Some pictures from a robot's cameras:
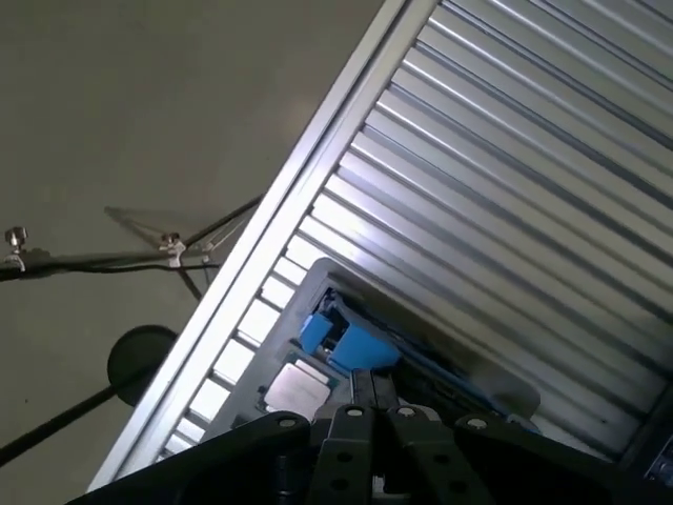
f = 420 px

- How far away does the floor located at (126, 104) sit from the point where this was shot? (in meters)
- 1.175 m
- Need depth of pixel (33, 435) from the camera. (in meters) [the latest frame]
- 1.171 m
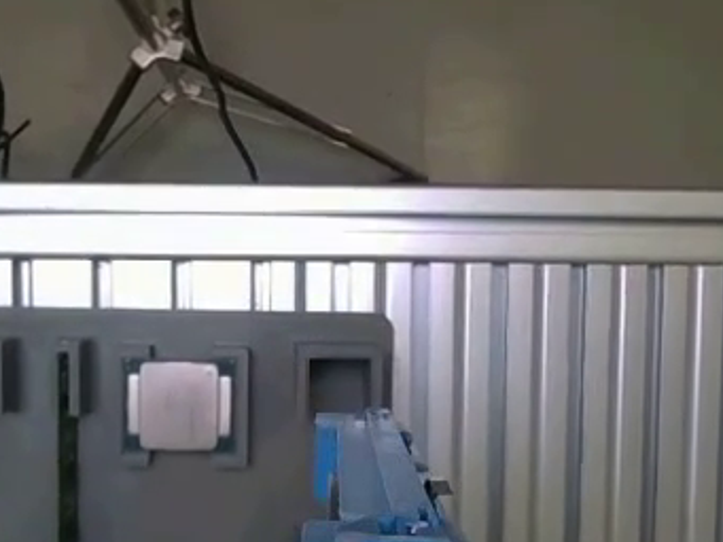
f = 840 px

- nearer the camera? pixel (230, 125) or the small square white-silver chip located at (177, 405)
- The small square white-silver chip located at (177, 405)
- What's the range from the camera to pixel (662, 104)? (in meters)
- 1.310 m
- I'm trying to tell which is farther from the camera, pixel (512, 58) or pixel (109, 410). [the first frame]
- Pixel (109, 410)
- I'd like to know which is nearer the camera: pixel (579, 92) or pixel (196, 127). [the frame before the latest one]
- Pixel (579, 92)
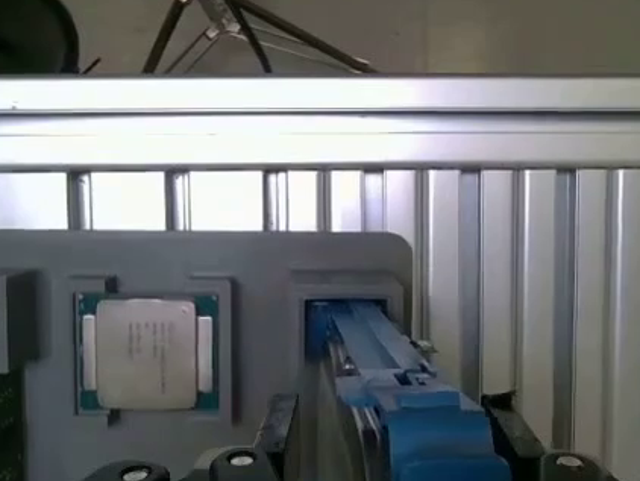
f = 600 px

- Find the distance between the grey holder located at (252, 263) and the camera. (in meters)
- 0.242 m
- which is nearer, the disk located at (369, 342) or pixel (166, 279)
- The disk located at (369, 342)
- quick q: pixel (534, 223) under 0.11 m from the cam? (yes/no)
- No
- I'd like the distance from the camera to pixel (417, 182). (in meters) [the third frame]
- 0.252 m
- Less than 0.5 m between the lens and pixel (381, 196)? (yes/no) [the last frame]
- Yes
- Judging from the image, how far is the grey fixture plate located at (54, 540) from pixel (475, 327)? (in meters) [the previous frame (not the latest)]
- 0.232 m
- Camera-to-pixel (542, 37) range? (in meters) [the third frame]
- 1.058 m
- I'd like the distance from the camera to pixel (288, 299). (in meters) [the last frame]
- 0.235 m
